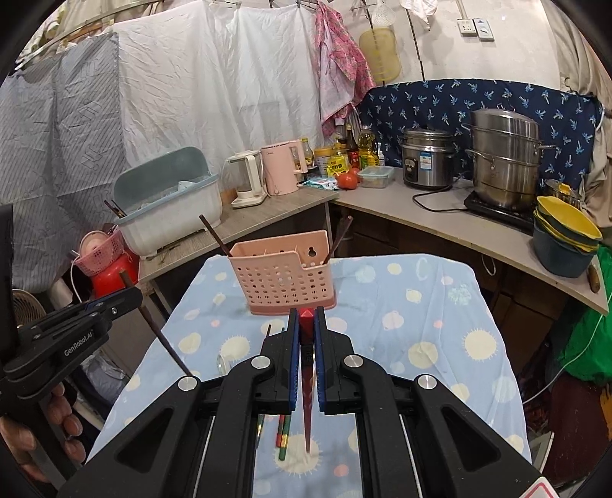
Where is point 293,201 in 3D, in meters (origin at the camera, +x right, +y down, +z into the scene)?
(-0.056, -0.222, 0.924)

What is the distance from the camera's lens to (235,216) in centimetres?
88.8

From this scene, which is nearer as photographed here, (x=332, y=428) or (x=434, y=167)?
(x=332, y=428)

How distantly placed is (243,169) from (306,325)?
96.4 centimetres

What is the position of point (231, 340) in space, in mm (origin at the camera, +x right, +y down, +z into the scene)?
(-150, 164, 435)

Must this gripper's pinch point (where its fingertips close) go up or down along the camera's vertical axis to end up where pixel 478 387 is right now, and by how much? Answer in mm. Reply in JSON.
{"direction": "down", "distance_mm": 155}

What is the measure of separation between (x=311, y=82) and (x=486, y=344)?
4.556ft

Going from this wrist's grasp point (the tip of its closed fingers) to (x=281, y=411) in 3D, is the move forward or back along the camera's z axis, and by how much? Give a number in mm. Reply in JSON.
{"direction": "back", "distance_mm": 67}

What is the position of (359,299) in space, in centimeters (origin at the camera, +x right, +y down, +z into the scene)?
(10.7, 8.6, 47.4)

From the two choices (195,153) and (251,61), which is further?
(251,61)

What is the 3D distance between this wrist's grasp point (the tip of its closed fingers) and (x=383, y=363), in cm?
27.0

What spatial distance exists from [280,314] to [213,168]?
816 mm

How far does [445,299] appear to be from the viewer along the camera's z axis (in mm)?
409

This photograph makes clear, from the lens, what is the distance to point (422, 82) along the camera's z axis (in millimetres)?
851

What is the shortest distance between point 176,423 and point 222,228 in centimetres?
82.2

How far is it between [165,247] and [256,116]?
0.755 m

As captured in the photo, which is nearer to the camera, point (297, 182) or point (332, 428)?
point (332, 428)

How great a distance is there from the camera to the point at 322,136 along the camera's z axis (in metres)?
1.254

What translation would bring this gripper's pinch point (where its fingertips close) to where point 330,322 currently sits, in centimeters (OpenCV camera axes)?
(4.3, 8.6, 31.2)

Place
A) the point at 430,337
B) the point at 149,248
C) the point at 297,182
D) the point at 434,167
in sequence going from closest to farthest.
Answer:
the point at 430,337
the point at 149,248
the point at 434,167
the point at 297,182

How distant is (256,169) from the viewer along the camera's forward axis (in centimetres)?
89.4

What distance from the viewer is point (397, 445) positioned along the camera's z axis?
0.039m

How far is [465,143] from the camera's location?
2.857 feet

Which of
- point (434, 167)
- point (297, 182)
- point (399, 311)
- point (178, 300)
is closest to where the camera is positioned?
point (399, 311)

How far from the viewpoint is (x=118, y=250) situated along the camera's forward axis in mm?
711

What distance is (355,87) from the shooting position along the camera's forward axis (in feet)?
3.682

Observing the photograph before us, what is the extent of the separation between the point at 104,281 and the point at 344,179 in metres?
1.095
